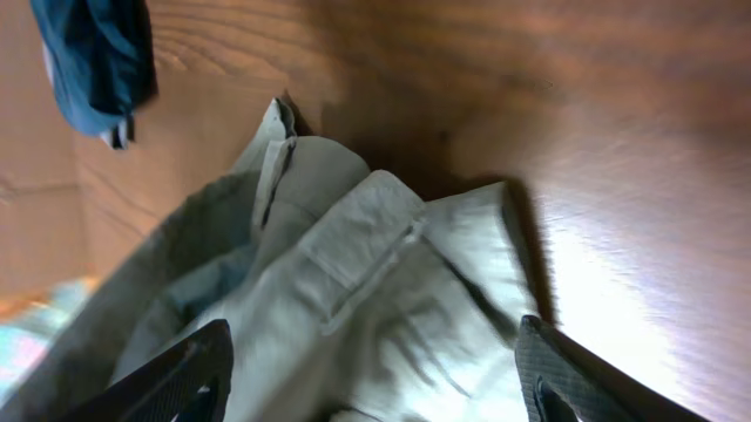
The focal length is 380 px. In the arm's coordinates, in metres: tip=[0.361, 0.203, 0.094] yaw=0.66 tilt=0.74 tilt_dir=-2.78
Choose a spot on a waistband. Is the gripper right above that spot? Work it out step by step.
Waistband: at (351, 235)
Spot straight below the gripper: (519, 252)
Error right in the picture: about -0.056 m
Error up in the picture: about 0.007 m
Picture right, in the arm's axes = (cos(yaw), sin(yaw)) = (cos(0.66), sin(0.66)) = (0.790, 0.613)
Picture up, in the arm's axes = (-sin(yaw), cos(yaw)) = (-0.613, 0.790)
Move = error right * picture right + error up * picture up = -0.056 * (0.790, 0.613) + 0.007 * (-0.613, 0.790) = (-0.049, -0.029) m
Target = tip + move = (0.361, 0.203) + (-0.049, -0.029) = (0.312, 0.174) m
Length of the move = sqrt((-0.049)^2 + (-0.029)^2) = 0.057 m
Lined up (within 0.02 m)? 0.057 >= 0.02, so no
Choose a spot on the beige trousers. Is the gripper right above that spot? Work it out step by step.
Beige trousers: at (399, 328)
Spot straight below the gripper: (519, 252)
Error right in the picture: about -0.053 m
Error up in the picture: about -0.052 m
Picture right, in the arm's axes = (cos(yaw), sin(yaw)) = (cos(0.66), sin(0.66)) = (0.790, 0.613)
Picture up, in the arm's axes = (-sin(yaw), cos(yaw)) = (-0.613, 0.790)
Move = error right * picture right + error up * picture up = -0.053 * (0.790, 0.613) + (-0.052) * (-0.613, 0.790) = (-0.010, -0.074) m
Target = tip + move = (0.361, 0.203) + (-0.010, -0.074) = (0.351, 0.129) m
Length of the move = sqrt((-0.010)^2 + (-0.074)^2) = 0.075 m
Lined up (within 0.02 m)? 0.075 >= 0.02, so no
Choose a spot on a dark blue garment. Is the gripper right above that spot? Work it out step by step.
Dark blue garment: at (101, 59)
Spot straight below the gripper: (519, 252)
Error right in the picture: about -0.420 m
Error up in the picture: about 0.116 m
Picture right, in the arm's axes = (cos(yaw), sin(yaw)) = (cos(0.66), sin(0.66)) = (0.790, 0.613)
Picture up, in the arm's axes = (-sin(yaw), cos(yaw)) = (-0.613, 0.790)
Move = error right * picture right + error up * picture up = -0.420 * (0.790, 0.613) + 0.116 * (-0.613, 0.790) = (-0.403, -0.166) m
Target = tip + move = (0.361, 0.203) + (-0.403, -0.166) = (-0.042, 0.037) m
Length of the move = sqrt((-0.403)^2 + (-0.166)^2) = 0.436 m
Lined up (within 0.02 m)? 0.436 >= 0.02, so no
